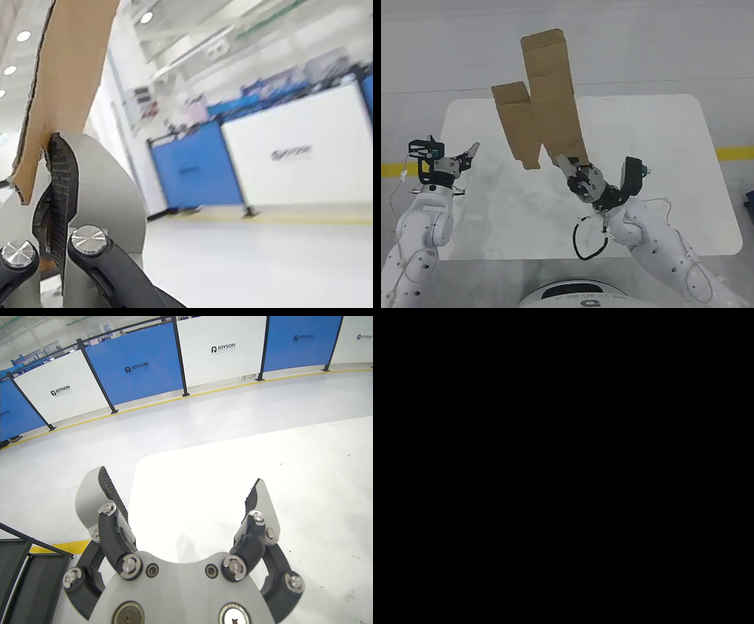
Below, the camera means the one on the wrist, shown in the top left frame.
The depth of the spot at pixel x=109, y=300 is 0.078 metres.
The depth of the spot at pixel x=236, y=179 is 4.019 metres.
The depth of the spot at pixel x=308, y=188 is 3.566 metres.
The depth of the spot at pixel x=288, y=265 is 2.632 metres.
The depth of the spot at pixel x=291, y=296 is 2.238 metres.
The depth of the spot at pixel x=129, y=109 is 4.059 metres.
